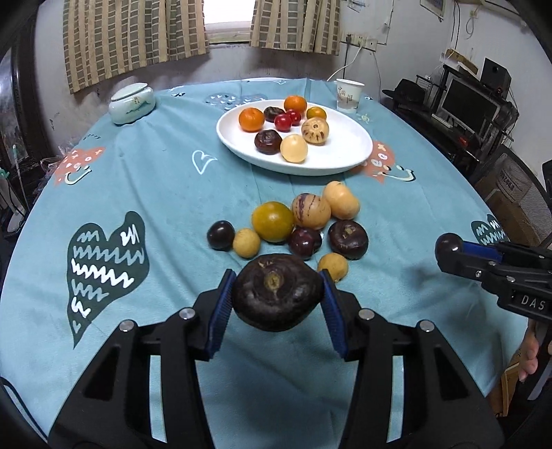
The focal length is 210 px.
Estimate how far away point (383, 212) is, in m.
0.24
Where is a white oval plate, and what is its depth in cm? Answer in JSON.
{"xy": [347, 147], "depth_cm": 33.5}
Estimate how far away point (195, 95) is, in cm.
48.8
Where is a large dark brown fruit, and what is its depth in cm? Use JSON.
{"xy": [275, 292], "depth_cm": 10.0}
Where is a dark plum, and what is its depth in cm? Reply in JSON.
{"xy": [221, 234], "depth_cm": 18.6}
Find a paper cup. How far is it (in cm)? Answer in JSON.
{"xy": [349, 91], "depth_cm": 41.9}
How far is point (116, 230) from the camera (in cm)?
19.9
